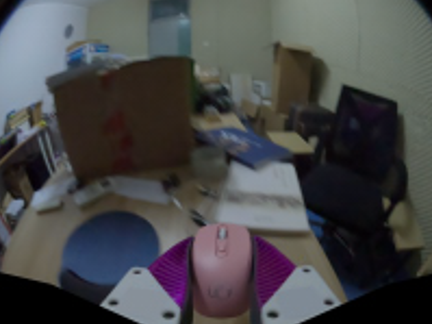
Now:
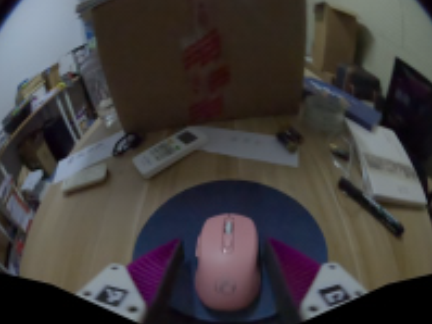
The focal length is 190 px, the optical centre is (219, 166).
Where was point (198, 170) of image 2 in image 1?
[106, 205]
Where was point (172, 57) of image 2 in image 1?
[96, 129]
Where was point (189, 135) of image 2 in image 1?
[107, 182]
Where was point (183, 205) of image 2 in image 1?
[91, 223]
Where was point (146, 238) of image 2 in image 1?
[71, 237]
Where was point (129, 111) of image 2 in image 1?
[76, 164]
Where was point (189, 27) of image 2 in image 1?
[104, 108]
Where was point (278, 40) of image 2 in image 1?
[163, 109]
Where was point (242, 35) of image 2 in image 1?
[136, 111]
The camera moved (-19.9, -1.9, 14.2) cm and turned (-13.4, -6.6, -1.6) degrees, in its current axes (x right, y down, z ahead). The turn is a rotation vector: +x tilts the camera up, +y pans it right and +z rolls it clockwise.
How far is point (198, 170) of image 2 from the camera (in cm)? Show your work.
Same point in image 1: (106, 205)
Lens distortion: too large to triangulate
Depth by eye ≈ 30.2 cm
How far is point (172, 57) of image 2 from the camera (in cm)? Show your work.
Same point in image 1: (96, 129)
Lens distortion: too large to triangulate
Depth by eye ≈ 29.4 cm
